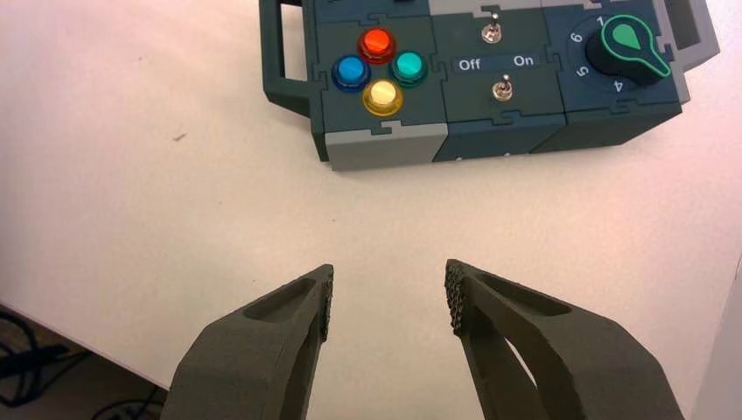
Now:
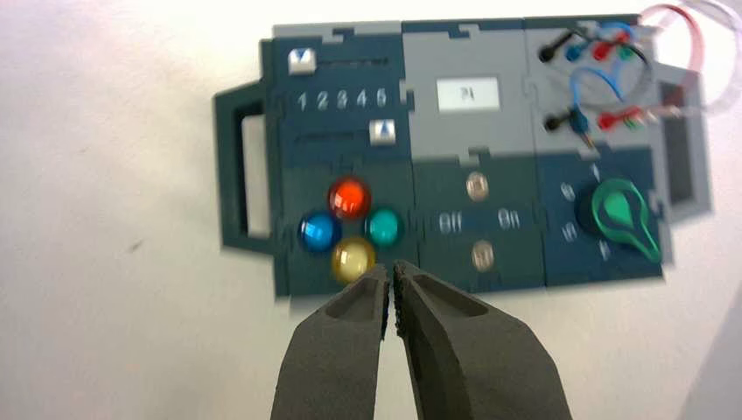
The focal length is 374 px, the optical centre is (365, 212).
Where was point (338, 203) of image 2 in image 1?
[367, 49]
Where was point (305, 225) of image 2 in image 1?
[338, 63]
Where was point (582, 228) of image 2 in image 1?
[595, 69]
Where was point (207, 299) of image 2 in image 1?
[244, 183]
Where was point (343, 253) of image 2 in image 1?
[373, 90]
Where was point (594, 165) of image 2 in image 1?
[600, 17]
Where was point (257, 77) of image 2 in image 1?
out of view
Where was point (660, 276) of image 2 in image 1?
[677, 105]
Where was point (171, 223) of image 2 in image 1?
[212, 116]
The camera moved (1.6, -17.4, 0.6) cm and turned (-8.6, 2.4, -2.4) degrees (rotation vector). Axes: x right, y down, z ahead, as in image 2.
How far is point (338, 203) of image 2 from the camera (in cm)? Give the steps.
In image 1: (367, 49)
Lens distortion: small
Corrected for the turn = (367, 49) rotated by (8.6, -2.4, 2.4) degrees = (359, -23)
Shift in y = -23 - 203 = -226 px
Pixels from centre = -23 - 212 = -235 px
Depth = (focal length * move down - pixels from centre * move ahead) / shift = (374 * (-17.4) - (-235) * 0.6) / (-226) = (-6507.6 - (-141)) / (-226) = -6366.6 / (-226) = 28.2 cm
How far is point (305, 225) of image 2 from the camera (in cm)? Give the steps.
In image 1: (338, 63)
Lens distortion: small
Corrected for the turn = (338, 63) rotated by (8.6, -2.4, 2.4) degrees = (328, -9)
Shift in y = -9 - 225 = -234 px
Pixels from centre = -9 - 212 = -221 px
Depth = (focal length * move down - pixels from centre * move ahead) / shift = (374 * (-17.4) - (-221) * 0.6) / (-234) = (-6507.6 - (-132.6)) / (-234) = -6375 / (-234) = 27.2 cm
